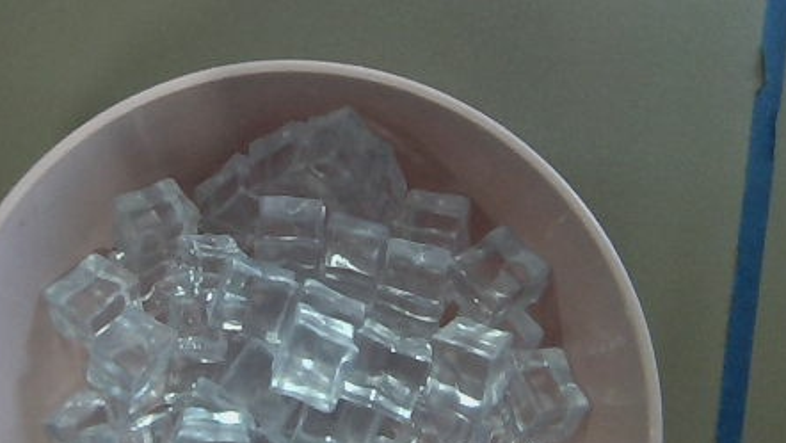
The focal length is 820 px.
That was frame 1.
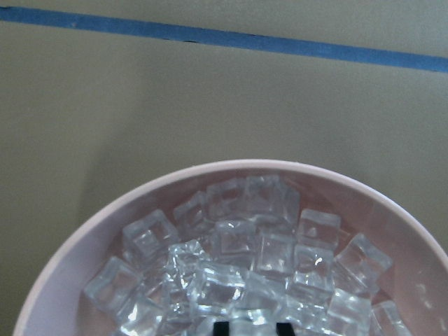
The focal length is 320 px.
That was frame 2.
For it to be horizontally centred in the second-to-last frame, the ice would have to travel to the right.
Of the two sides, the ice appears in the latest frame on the right.
